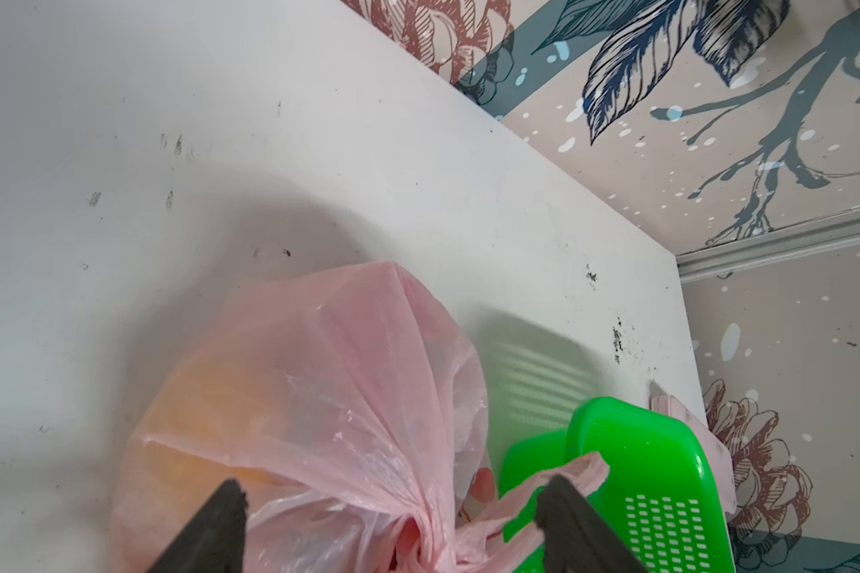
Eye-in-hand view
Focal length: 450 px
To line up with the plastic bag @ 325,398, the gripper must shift left.
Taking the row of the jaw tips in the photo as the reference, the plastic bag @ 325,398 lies above it.
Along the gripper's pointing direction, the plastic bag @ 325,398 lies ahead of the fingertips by 8.5 cm.
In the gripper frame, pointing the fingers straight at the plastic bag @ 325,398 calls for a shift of 2.7 cm to the left and 5.7 cm down.
